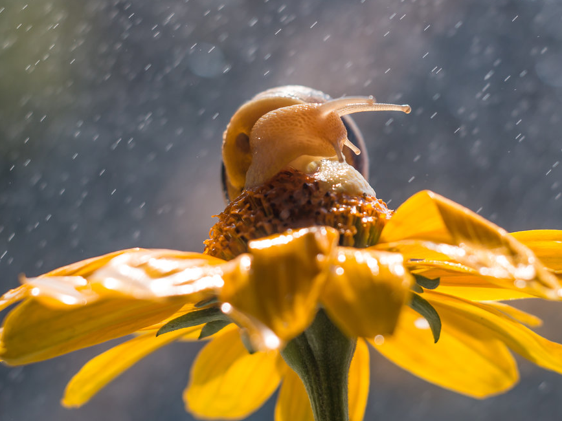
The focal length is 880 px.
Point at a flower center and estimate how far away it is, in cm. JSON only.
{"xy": [295, 213], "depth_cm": 9.9}
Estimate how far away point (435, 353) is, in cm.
11.3
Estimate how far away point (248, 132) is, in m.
0.108
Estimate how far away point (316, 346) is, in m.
0.097
